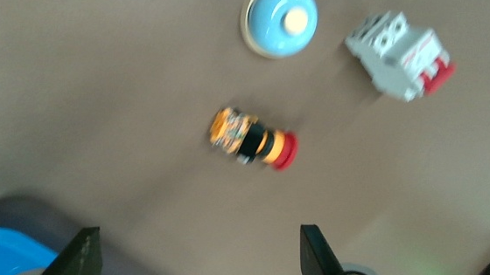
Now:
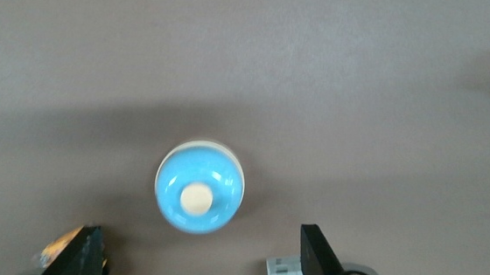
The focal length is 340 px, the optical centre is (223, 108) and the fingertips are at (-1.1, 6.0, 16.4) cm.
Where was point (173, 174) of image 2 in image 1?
[268, 15]
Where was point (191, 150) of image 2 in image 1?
out of view
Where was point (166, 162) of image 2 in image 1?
[252, 15]
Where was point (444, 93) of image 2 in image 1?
out of view
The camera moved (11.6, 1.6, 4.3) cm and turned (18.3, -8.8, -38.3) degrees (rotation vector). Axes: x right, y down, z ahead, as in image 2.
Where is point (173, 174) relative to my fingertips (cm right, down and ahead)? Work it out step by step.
In image 1: (268, 15)
Lens distortion: small
Without the rotation = (268, 15) rotated by (-18.3, 8.8, 38.3) degrees = (332, 183)
Parallax in x = 332 - 173 = 159 px
Pixels from centre = 332 - 223 = 109 px
Depth = (focal length · move right - pixels from centre · move ahead) / parallax = (340 · 11.6 - 109 · 4.3) / 159 = (3944 - 468.7) / 159 = 3475.3 / 159 = 21.9 cm
Right of the camera = (x - centre x) · depth / focal length = (173 - 223) · 21.9 / 340 = -3.2 cm
Down from the camera = (y - centre y) · depth / focal length = (174 - 108) · 21.9 / 340 = 4.3 cm
From the fingertips = (right, down, depth) - fingertips = (-3.2, 4.3, 21.9) - (-1.1, 6.0, 16.4) = (-2.1, -1.7, 5.5) cm
Between the fingers? no
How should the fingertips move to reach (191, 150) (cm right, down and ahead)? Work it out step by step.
In image 1: out of view, so can't triangulate
Estimated depth ≈ 22.7 cm
Right of the camera = (x - centre x) · depth / focal length = (191 - 223) · 22.7 / 340 = -2.1 cm
Down from the camera = (y - centre y) · depth / focal length = (150 - 108) · 22.7 / 340 = 2.8 cm
From the fingertips = (right, down, depth) - fingertips = (-2.1, 2.8, 22.7) - (-1.1, 6.0, 16.4) = (-1.0, -3.2, 6.3) cm
Between the fingers? no
